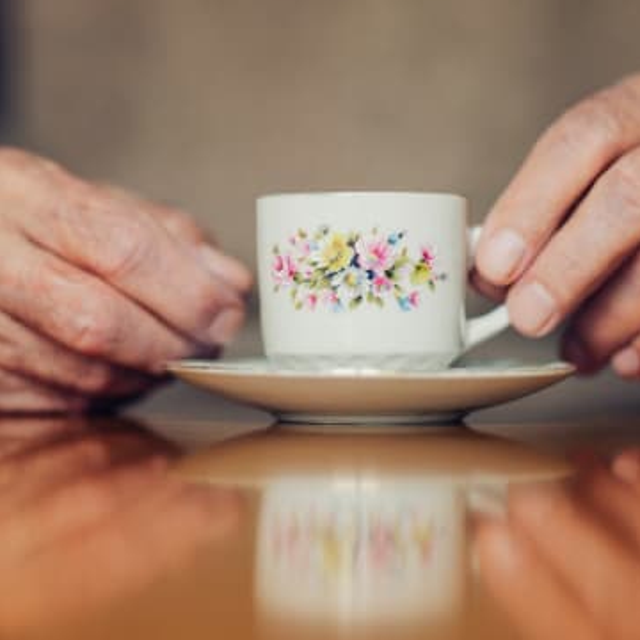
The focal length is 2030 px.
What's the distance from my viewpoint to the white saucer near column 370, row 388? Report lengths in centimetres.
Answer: 60.7 cm
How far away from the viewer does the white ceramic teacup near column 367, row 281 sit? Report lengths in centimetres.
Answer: 66.9 cm
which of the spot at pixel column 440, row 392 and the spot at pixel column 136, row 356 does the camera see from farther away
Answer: The spot at pixel column 136, row 356
